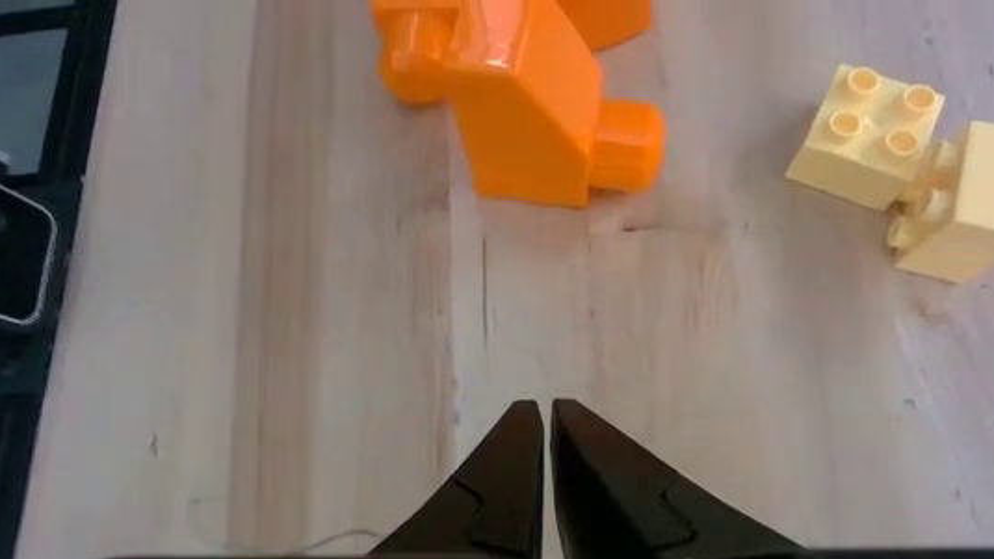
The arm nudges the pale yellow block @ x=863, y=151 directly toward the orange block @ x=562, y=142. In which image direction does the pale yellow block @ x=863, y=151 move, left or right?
left

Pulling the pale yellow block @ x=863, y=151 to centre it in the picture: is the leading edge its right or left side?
left

